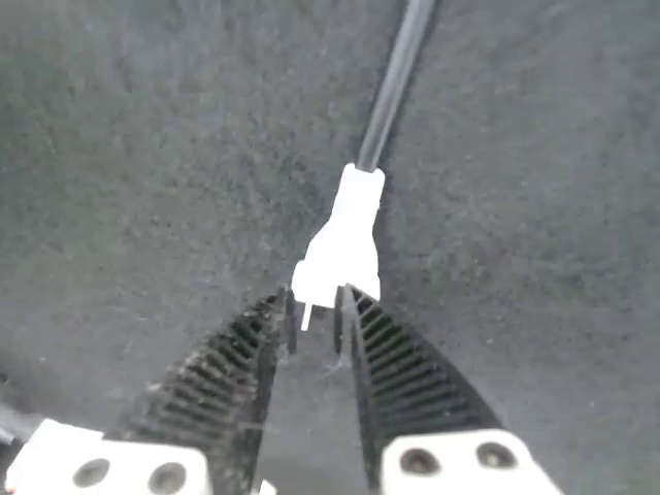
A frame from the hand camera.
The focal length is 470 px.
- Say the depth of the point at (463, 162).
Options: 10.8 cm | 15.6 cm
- 10.8 cm
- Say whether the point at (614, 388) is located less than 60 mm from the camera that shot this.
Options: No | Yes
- No
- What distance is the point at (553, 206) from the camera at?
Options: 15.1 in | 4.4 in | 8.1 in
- 4.4 in
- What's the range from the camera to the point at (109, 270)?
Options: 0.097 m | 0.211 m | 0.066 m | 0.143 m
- 0.143 m
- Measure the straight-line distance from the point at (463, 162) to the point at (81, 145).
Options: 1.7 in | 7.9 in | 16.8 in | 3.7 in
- 3.7 in
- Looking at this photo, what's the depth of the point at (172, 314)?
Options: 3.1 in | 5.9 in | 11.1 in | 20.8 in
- 5.9 in
